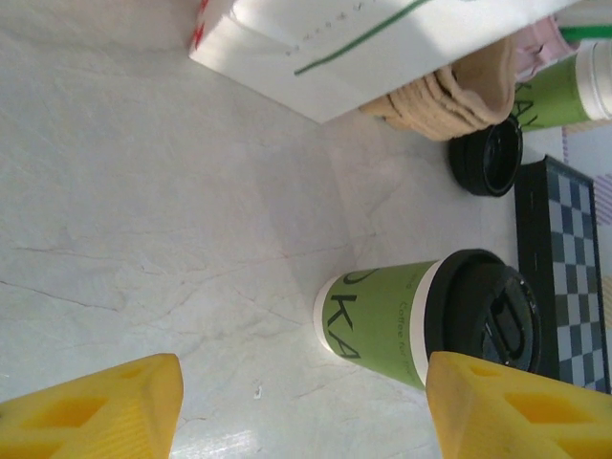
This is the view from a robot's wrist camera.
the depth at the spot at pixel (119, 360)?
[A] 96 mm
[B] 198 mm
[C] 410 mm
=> [B] 198 mm
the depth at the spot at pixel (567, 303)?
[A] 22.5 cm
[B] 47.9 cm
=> [B] 47.9 cm
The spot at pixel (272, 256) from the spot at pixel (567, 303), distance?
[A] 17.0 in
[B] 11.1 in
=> [A] 17.0 in
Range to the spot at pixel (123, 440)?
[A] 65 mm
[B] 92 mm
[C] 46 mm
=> [A] 65 mm
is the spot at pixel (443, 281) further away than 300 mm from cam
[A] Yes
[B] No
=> [B] No
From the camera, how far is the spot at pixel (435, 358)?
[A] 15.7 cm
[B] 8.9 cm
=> [B] 8.9 cm
